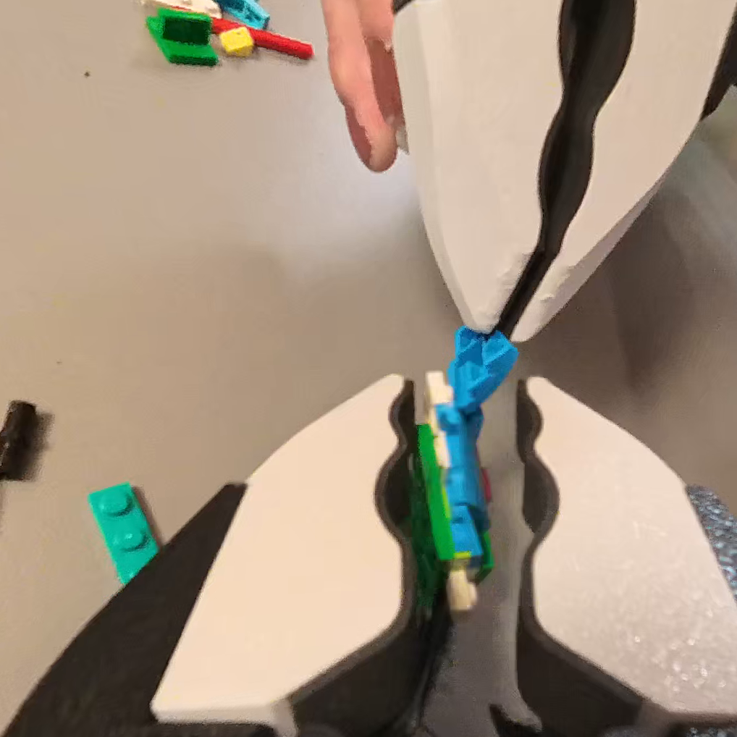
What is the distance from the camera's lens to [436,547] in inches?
4.42

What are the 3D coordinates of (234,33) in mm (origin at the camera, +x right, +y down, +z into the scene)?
(-42, -112, 224)

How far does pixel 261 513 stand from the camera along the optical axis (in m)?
0.090

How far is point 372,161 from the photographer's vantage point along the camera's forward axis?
0.455 feet

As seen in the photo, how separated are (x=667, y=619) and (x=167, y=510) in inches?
4.27

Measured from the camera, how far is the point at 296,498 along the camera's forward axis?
92 mm

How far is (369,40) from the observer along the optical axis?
0.123 metres

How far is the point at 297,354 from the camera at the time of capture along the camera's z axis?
172 mm

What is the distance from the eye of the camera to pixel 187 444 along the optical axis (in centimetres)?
14.6

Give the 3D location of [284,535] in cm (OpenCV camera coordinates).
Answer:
(-1.1, 2.5, 8.5)

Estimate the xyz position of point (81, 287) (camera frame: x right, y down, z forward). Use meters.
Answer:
(-0.067, -0.018, 0.159)

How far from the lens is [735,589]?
0.067 m

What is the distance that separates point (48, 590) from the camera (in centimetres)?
12.1
